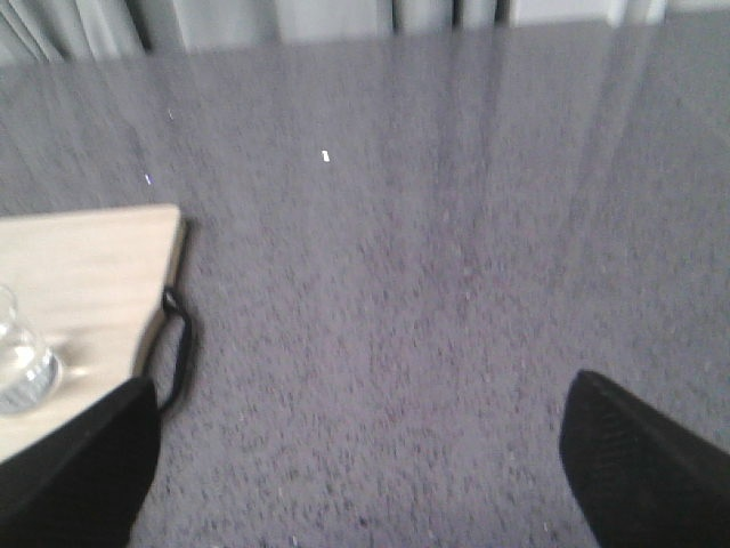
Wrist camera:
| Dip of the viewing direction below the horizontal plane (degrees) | 47 deg |
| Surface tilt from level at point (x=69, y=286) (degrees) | 0 deg |
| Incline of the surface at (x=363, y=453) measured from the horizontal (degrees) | 0 deg |
